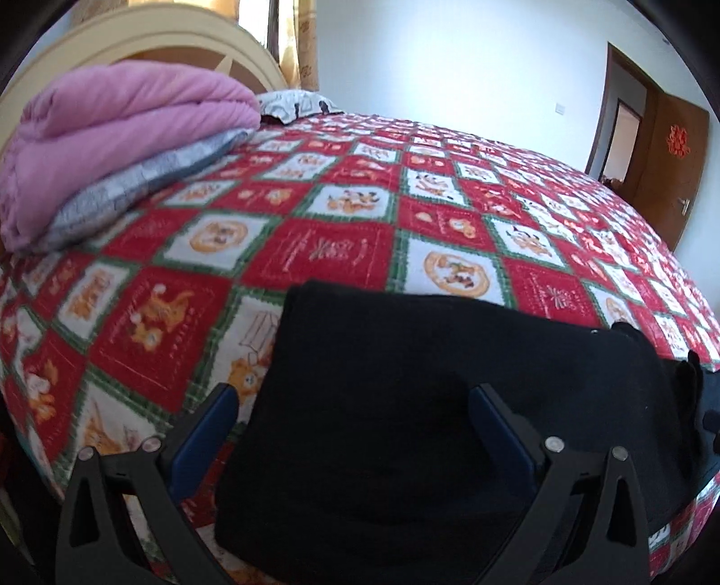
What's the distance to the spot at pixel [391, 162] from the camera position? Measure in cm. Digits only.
41.0
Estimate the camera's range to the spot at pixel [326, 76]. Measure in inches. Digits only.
63.1
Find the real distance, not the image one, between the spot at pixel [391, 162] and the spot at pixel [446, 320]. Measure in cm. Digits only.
37.9
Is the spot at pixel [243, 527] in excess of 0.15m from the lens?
no
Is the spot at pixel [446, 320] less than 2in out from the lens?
no
